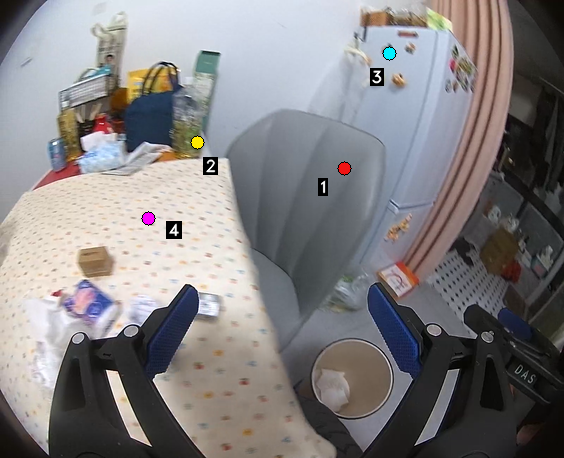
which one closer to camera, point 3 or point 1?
point 1
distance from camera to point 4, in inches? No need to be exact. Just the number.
13
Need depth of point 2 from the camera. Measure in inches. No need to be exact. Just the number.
21
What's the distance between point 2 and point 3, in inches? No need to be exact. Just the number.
36
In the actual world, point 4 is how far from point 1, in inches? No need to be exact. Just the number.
17
